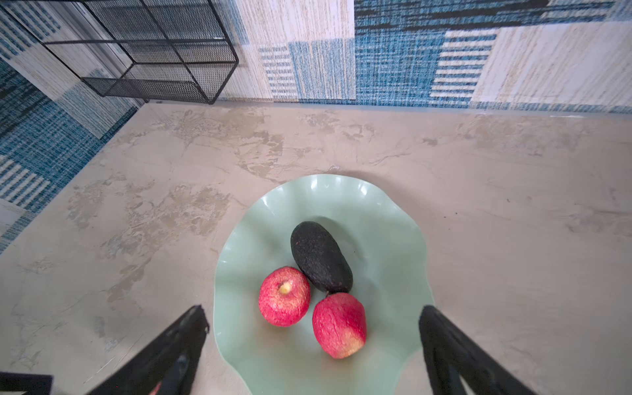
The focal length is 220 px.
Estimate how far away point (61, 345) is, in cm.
30.4
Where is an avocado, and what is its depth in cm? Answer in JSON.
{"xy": [317, 254], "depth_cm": 24.7}
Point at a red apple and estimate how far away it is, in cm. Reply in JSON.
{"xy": [284, 294], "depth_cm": 22.9}
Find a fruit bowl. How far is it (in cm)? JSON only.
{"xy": [279, 359], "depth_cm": 21.6}
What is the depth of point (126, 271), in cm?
34.5
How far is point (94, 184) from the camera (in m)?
0.476
